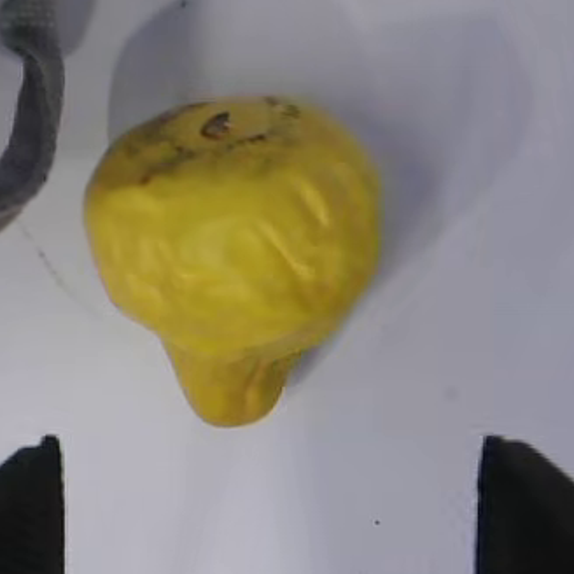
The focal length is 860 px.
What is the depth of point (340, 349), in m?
0.27
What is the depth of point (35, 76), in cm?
26.0
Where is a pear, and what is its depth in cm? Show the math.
Position in the image: (235, 245)
Edge pixels: (134, 319), (362, 148)
Span in the image = √((362 − 134)² + (319 − 148)²) = 285 px
Real span ≈ 6.8 cm
Depth = focal length × real span ÷ span in the image = 860 × 6.8 ÷ 285 = 20.5 cm
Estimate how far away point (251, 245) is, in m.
0.19
